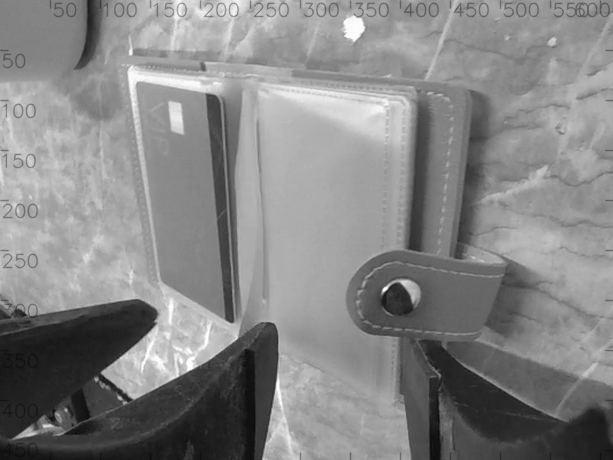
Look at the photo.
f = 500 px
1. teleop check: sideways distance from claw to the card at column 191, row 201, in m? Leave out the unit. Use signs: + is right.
-0.057
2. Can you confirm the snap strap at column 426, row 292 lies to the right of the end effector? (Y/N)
Y.
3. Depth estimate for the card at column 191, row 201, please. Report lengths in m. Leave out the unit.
0.187
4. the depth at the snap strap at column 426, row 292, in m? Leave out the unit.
0.124
